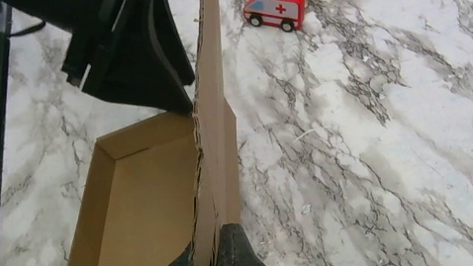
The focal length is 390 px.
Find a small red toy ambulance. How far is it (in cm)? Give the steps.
Position in the image: (272, 7)
Edge pixels: (245, 3), (304, 13)
Size in pixels = sqrt((304 - 245)^2 + (13 - 3)^2) = 60 px
Real size ≈ 6.9 cm
Distance from the camera = focal length * real size / size in pixels = 390 * 6.9 / 60 = 44.9 cm
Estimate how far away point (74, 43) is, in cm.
25.4
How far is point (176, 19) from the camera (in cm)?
48.6
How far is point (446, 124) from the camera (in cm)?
36.3
